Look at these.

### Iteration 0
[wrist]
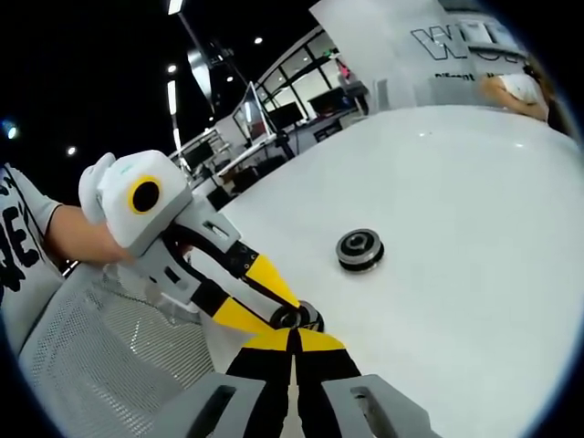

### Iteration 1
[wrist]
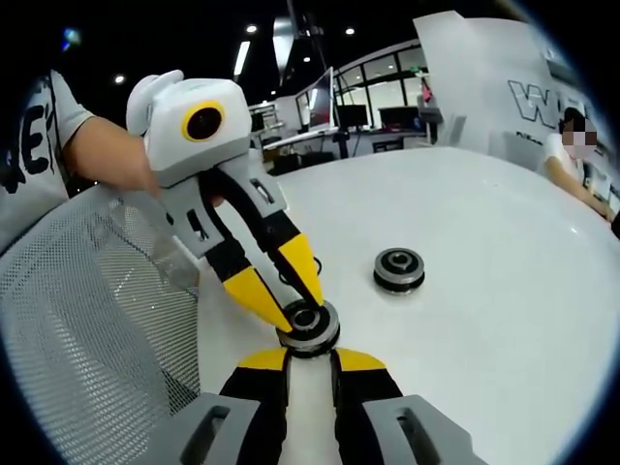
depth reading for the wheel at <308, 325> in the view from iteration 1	11.9cm

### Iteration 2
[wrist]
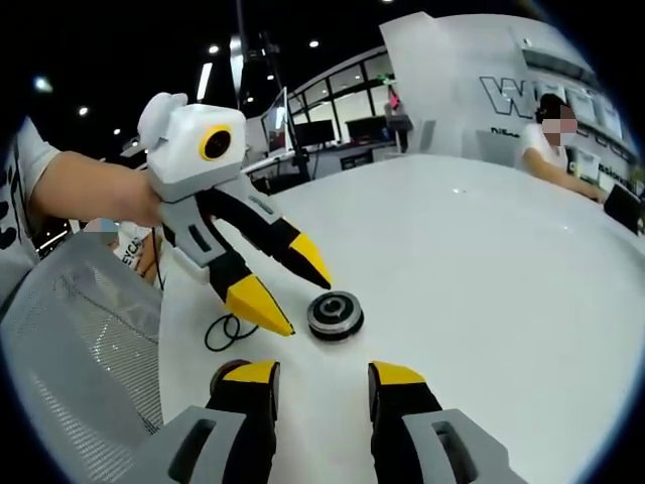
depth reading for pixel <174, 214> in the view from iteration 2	12.2cm
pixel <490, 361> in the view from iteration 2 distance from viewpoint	10.4cm
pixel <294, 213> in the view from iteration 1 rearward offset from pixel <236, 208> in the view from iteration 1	17.7cm
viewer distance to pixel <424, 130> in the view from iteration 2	143.8cm
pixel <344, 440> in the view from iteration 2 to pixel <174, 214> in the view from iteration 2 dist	18.1cm
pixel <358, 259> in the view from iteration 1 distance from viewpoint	19.9cm
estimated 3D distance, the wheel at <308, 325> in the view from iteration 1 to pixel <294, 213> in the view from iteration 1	23.0cm
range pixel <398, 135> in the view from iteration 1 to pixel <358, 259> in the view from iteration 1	221.6cm
